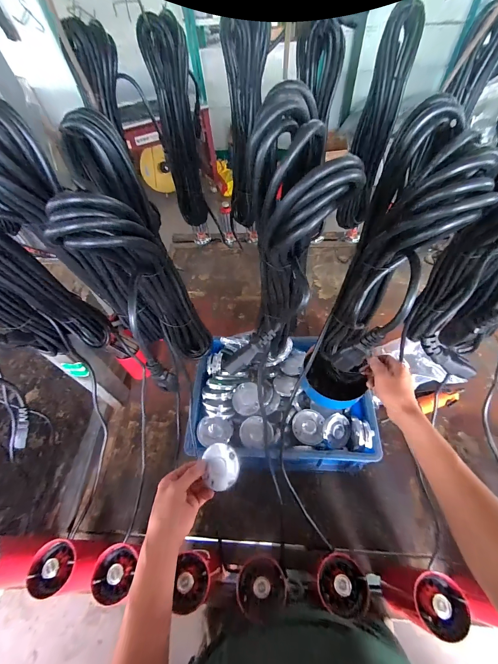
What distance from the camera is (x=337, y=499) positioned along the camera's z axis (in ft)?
2.07

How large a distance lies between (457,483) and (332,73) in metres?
0.65

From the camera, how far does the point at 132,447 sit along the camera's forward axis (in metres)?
0.73

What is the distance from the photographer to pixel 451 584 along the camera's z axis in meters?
0.41

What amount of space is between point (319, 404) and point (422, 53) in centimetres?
89.7

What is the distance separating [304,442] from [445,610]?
12.31 inches

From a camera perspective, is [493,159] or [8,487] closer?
[493,159]

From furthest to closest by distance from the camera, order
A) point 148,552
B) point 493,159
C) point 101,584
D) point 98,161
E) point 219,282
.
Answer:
1. point 219,282
2. point 101,584
3. point 148,552
4. point 98,161
5. point 493,159

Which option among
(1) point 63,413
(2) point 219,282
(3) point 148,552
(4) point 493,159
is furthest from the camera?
(2) point 219,282

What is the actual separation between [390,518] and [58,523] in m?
0.77

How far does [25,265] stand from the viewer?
35.5 cm

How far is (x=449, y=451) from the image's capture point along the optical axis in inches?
14.96

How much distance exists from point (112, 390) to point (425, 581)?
754mm

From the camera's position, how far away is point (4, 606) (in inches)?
46.28

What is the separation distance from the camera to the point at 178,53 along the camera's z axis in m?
0.46

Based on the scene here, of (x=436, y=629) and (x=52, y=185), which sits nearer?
(x=52, y=185)

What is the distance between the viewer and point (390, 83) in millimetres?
460

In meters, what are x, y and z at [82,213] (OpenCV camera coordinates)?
(-0.117, -0.083, 0.198)

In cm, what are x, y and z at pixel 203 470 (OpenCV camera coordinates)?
(-7.9, 24.6, 48.1)

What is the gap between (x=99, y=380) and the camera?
2.240ft

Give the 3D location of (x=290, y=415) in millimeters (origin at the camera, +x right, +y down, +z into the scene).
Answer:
(96, 196, 626)

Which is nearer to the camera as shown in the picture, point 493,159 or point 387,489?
point 493,159

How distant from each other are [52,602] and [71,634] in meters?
0.15
